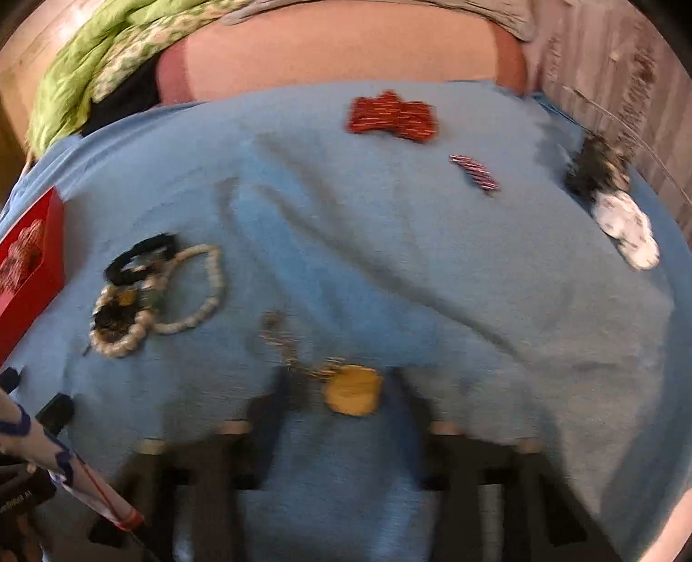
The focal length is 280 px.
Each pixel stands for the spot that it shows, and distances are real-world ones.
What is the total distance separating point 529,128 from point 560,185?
0.503 feet

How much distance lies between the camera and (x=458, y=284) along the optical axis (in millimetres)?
149

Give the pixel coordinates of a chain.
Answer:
(280, 336)

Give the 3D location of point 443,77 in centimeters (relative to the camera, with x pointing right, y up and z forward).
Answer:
(19.9, 41.7, 43.4)

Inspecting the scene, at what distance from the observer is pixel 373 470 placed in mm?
95

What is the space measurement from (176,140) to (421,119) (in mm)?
310

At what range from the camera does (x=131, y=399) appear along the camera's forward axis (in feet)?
0.356

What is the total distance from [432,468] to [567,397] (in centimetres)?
10.1

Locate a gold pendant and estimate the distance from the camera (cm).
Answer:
(353, 391), 11.5 cm

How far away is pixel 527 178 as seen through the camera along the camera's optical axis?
0.217m

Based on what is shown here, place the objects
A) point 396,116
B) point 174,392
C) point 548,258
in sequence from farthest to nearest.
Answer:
point 396,116 > point 548,258 > point 174,392

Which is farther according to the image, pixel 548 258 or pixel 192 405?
pixel 548 258

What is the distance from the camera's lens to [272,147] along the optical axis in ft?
0.814

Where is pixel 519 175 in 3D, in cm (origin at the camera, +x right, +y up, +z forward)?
(16.7, 10.5, 22.0)

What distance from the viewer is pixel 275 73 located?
417mm

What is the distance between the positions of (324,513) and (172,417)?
0.085m

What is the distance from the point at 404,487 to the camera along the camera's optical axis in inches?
3.48

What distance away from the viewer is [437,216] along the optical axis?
0.184 metres

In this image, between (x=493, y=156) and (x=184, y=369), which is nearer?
(x=184, y=369)
